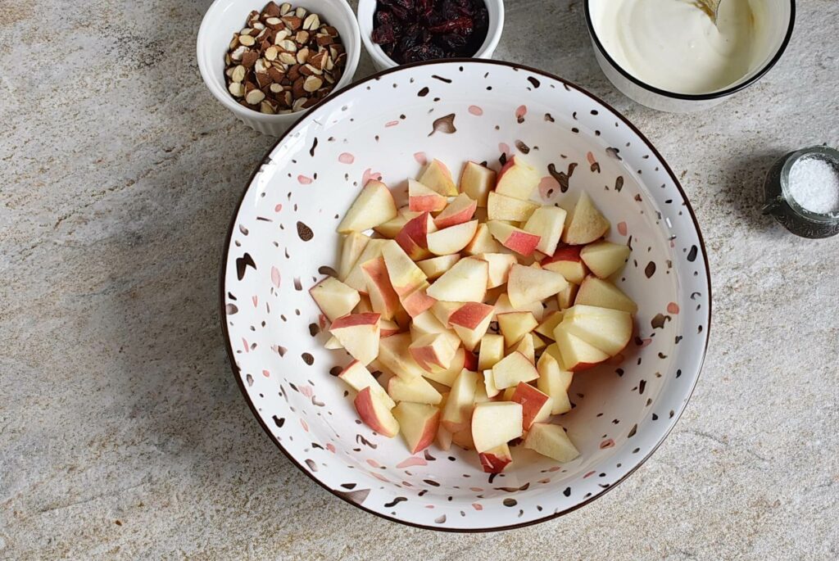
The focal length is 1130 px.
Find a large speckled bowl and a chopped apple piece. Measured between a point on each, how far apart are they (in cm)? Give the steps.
Large speckled bowl: at (396, 154), depth ≈ 64.8 cm
Chopped apple piece: at (599, 327), depth ≈ 61.1 cm
Offset in the image plane ≈ 14.7 cm
Depth offset = 64.8 - 61.1 = 3.7 cm
Straight-line distance = √(offset in the image plane² + depth offset²) = √(14.7² + 3.7²) = 15.2 cm
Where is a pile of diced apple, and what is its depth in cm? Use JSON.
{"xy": [473, 309], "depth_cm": 60.9}
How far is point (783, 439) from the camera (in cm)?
69.8
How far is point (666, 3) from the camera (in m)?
0.690
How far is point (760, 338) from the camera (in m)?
0.703
